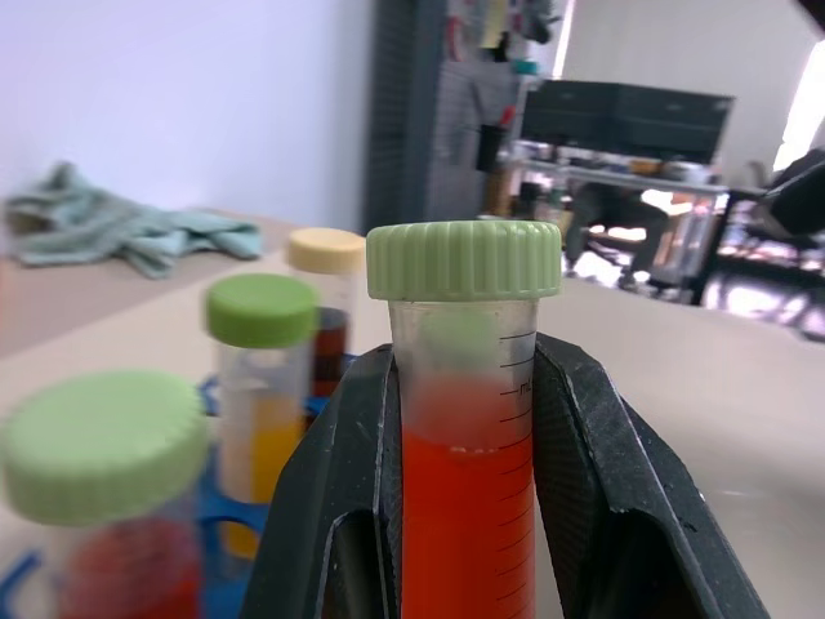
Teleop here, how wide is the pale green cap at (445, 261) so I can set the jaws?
About 1.2 centimetres

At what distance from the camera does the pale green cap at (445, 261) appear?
About 7.8 centimetres

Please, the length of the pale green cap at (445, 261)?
About 3.2 centimetres

